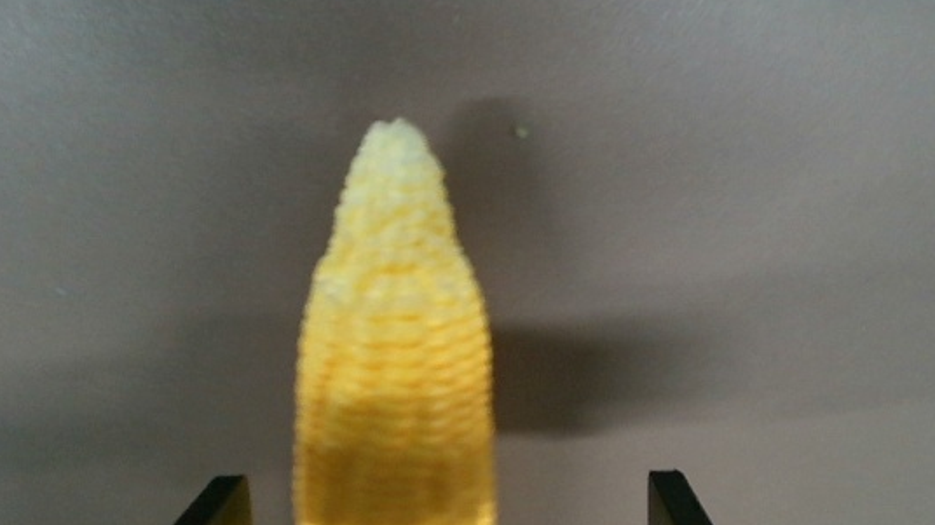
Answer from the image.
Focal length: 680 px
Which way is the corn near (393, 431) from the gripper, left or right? left
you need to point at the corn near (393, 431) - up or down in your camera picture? up
